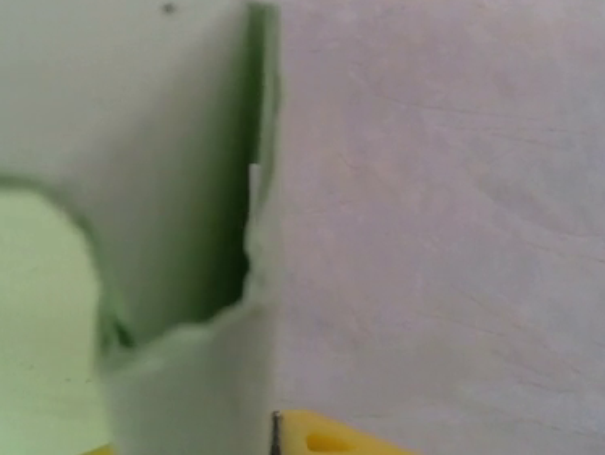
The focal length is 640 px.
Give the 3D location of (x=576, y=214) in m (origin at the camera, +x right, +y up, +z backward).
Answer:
(0.115, 0.006, -0.280)

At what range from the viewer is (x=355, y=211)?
27.7 cm

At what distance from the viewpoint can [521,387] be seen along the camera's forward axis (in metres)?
0.252

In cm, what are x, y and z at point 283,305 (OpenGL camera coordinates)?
(-0.8, -3.1, -26.1)

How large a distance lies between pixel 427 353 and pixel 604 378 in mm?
66

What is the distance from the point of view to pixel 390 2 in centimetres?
32.1

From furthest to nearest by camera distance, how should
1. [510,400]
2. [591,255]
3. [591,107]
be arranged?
[591,107], [591,255], [510,400]

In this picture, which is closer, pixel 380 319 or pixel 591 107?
pixel 380 319

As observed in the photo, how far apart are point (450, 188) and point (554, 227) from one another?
1.76 inches

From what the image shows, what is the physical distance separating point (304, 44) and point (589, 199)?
0.146 meters

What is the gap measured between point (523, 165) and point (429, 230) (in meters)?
0.053

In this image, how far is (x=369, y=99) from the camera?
299 mm

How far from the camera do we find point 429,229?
27.6 cm

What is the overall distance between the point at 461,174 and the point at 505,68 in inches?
2.43

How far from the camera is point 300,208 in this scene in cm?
27.7

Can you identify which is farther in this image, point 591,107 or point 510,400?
point 591,107

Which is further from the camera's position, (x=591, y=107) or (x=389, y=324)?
(x=591, y=107)

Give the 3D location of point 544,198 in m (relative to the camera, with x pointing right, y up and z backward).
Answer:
(0.102, 0.013, -0.283)

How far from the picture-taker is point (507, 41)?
314 millimetres

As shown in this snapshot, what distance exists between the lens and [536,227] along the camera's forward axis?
27.7 centimetres

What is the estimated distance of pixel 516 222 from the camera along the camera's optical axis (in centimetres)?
27.8

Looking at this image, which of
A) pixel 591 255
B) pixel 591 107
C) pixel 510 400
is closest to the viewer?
pixel 510 400

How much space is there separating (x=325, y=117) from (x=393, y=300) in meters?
0.090
